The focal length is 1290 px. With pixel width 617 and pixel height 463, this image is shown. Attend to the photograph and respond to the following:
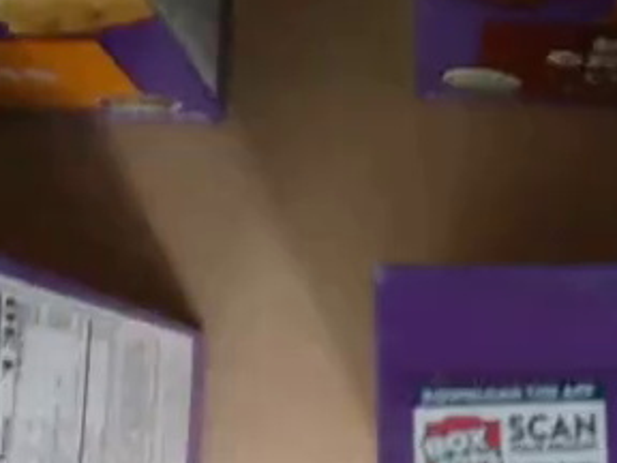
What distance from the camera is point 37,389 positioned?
0.213 m

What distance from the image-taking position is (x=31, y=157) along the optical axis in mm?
379

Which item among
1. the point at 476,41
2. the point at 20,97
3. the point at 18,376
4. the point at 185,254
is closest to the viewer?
the point at 18,376

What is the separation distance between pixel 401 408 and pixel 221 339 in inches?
8.22

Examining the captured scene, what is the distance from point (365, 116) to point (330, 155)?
15 millimetres

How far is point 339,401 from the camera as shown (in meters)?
0.365

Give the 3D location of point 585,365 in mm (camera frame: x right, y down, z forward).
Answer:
(35, 17, 162)

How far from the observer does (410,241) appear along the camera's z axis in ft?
1.207

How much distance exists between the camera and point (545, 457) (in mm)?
161

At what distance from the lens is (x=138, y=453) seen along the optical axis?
289 millimetres

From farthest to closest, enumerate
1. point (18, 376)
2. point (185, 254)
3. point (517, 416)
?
point (185, 254)
point (18, 376)
point (517, 416)

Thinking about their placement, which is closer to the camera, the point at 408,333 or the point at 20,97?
the point at 408,333

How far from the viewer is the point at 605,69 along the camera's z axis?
32.1 centimetres

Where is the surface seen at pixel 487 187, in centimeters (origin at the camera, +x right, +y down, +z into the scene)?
(5.1, -1.3, 36.7)

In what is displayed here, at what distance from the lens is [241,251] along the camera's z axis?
0.372m

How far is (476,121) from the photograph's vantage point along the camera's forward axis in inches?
14.53

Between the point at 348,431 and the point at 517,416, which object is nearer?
the point at 517,416

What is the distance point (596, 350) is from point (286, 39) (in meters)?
0.230

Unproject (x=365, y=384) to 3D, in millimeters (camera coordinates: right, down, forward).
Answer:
(16, 43, 365)

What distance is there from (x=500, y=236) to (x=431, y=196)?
0.023 metres

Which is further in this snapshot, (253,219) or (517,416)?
(253,219)

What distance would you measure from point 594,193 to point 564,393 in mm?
209
